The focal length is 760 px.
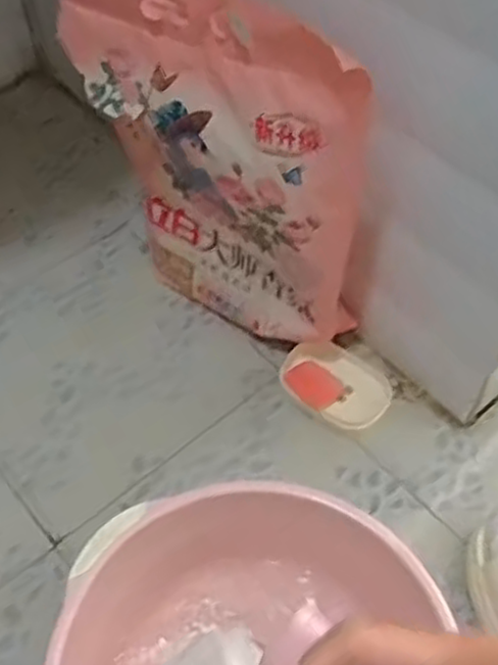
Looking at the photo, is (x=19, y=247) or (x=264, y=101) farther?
(x=19, y=247)

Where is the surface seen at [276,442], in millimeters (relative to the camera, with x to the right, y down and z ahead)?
(28, 115, 786)

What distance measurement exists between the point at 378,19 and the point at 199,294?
400 millimetres

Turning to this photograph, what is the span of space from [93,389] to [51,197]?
310 mm

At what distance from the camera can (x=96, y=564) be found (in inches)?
23.97

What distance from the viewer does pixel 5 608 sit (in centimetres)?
71.5

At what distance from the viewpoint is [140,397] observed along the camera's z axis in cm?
83.5

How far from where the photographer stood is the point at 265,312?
2.700 ft

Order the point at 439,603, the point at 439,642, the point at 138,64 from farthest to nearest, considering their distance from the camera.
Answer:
the point at 138,64
the point at 439,603
the point at 439,642

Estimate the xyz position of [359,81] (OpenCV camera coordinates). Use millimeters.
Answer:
(79, -180, 540)

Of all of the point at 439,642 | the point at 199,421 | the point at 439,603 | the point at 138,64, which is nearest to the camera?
the point at 439,642

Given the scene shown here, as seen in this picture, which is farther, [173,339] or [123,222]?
[123,222]

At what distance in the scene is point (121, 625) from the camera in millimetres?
670

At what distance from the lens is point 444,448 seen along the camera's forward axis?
794 millimetres

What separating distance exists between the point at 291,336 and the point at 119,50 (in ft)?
1.123

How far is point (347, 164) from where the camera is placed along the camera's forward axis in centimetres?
60.4

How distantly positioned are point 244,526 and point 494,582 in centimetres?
22.7

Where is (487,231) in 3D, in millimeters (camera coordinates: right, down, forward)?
(198, -84, 625)

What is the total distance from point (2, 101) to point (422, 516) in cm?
79.5

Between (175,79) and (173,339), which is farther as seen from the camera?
(173,339)

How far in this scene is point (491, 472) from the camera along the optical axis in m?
0.782

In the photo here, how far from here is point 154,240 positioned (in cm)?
90.1

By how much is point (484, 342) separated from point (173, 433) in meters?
0.332
